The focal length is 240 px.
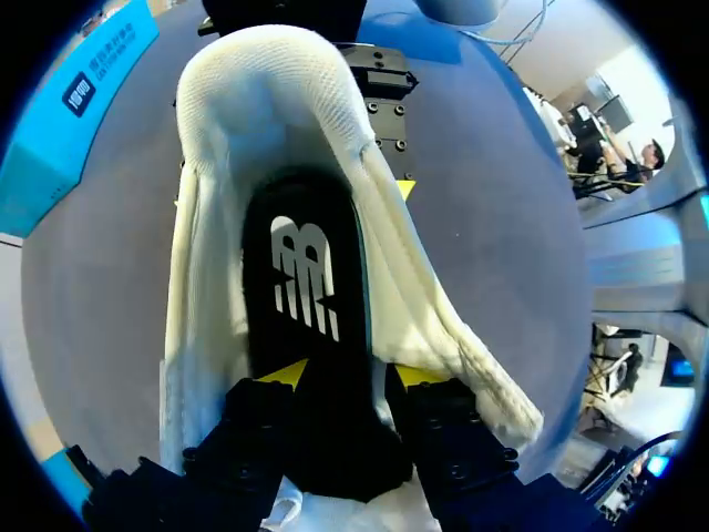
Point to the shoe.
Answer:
[267, 100]

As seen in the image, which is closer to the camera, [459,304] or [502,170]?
[459,304]

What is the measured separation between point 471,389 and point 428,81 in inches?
10.70

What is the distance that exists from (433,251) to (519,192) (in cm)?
12.9

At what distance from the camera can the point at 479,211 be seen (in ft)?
0.557

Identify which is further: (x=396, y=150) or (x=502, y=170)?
(x=502, y=170)

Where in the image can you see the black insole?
[305,278]

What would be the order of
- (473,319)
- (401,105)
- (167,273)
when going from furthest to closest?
(473,319) → (167,273) → (401,105)

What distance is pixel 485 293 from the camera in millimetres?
164

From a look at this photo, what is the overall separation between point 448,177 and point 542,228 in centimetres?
12.7

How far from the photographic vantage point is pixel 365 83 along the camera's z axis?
8.4 cm

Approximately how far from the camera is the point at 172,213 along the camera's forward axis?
13.2 cm

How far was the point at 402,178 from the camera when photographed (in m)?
0.098

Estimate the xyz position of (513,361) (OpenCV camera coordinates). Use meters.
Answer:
(0.146, 0.082, 0.164)

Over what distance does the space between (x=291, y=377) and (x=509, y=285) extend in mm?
182

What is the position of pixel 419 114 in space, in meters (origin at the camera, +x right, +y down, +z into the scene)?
(0.060, -0.141, 0.171)

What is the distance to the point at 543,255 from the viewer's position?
181mm

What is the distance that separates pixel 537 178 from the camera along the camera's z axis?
19.1cm

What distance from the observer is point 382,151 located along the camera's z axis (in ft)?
0.320
